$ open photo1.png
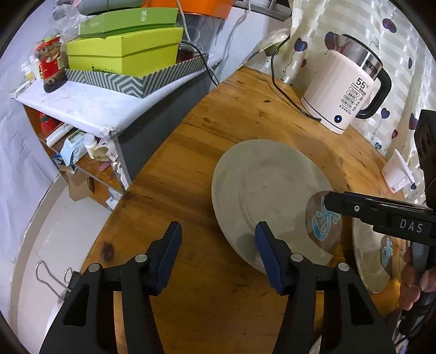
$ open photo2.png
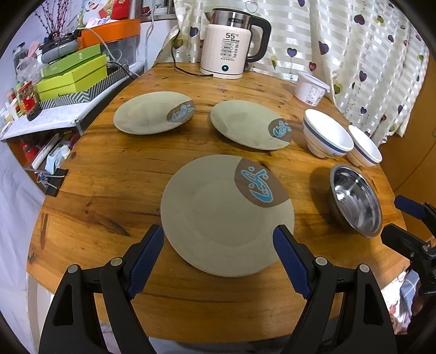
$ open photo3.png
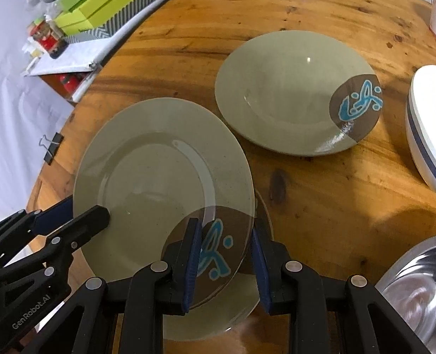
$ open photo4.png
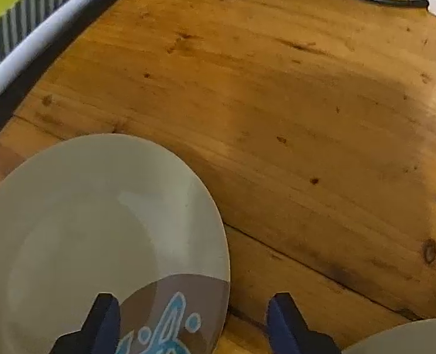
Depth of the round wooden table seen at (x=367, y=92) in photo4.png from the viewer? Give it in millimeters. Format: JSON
{"result_mm": 181}
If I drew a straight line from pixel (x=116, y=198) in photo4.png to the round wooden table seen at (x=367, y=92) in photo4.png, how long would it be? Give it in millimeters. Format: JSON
{"result_mm": 141}
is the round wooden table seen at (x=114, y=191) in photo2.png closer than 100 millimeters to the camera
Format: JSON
{"result": false}
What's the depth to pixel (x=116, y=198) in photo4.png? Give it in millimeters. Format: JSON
{"result_mm": 164}
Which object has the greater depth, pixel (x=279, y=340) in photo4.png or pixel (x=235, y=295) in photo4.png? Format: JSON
{"result": "pixel (x=235, y=295) in photo4.png"}
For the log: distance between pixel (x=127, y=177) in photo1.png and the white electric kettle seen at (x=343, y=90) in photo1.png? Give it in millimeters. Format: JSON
{"result_mm": 492}
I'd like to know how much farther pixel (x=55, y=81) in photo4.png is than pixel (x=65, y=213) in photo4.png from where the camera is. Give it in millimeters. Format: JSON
{"result_mm": 70}
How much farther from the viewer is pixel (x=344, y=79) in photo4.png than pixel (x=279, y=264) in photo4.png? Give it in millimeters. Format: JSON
{"result_mm": 41}
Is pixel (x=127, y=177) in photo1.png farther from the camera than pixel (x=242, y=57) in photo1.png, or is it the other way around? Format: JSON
{"result": "pixel (x=242, y=57) in photo1.png"}
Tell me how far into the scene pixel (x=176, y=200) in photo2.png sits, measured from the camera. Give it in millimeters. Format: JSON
{"result_mm": 174}
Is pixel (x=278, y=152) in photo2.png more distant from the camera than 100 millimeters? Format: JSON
{"result": true}
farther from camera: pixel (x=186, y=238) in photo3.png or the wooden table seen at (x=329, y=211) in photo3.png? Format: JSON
{"result": "wooden table seen at (x=329, y=211) in photo3.png"}
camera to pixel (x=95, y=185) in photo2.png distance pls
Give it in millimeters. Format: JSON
{"result_mm": 179}
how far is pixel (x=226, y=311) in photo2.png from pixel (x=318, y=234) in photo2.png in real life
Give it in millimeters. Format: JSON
{"result_mm": 147}
